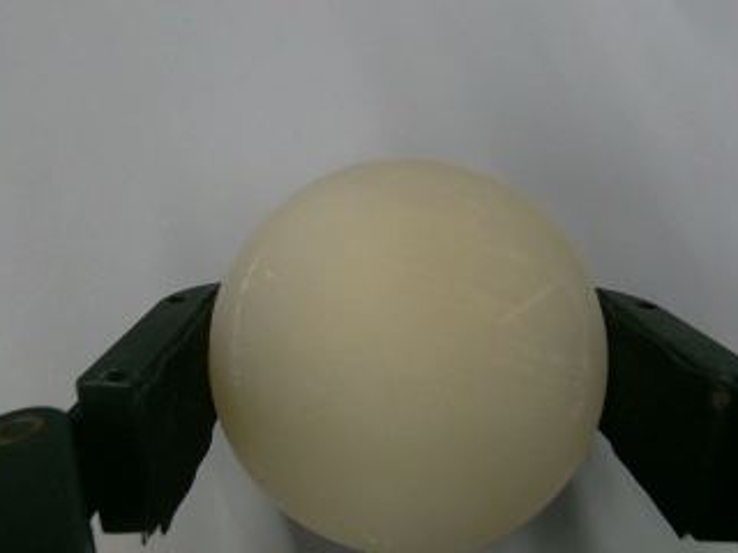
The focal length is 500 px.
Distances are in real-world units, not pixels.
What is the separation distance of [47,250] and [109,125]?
3.3 centimetres

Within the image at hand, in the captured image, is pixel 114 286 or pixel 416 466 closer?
pixel 416 466

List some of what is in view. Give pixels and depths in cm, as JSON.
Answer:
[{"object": "soap bar", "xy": [407, 355], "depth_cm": 6.9}]

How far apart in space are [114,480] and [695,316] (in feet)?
0.383

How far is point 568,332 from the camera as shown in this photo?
7.3 cm

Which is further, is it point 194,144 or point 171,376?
point 194,144

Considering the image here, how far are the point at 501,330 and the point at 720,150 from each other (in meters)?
0.087

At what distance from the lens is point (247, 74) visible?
0.122 m

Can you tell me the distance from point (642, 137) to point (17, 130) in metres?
0.150

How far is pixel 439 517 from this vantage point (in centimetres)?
6.8

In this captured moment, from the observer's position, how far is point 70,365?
0.110 m

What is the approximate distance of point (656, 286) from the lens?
0.113m

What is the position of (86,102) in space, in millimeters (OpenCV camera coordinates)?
(-70, -43, 121)

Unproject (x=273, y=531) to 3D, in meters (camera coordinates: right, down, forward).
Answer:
(-0.020, 0.054, 0.105)

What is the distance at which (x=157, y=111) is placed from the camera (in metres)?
0.120

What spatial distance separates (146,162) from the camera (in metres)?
0.118

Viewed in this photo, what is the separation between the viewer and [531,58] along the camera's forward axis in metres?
0.122

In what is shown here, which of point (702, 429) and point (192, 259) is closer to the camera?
point (702, 429)
